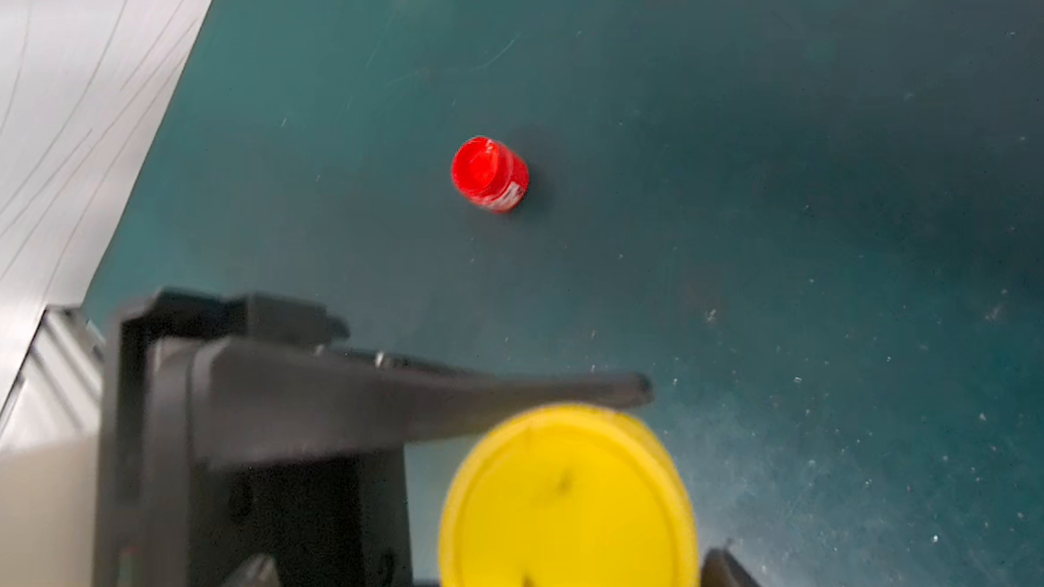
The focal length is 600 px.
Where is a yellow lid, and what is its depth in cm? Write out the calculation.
Pixel: (568, 522)
Endpoints: (438, 557), (698, 557)
Size in pixels = 698 - 438 = 260 px
Actual size ≈ 3.4 cm
Distance = focal length · actual size / size in pixels = 600 · 3.4 / 260 = 7.8 cm
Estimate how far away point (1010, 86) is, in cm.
24.3
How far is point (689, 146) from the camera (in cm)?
30.4
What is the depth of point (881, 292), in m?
0.250
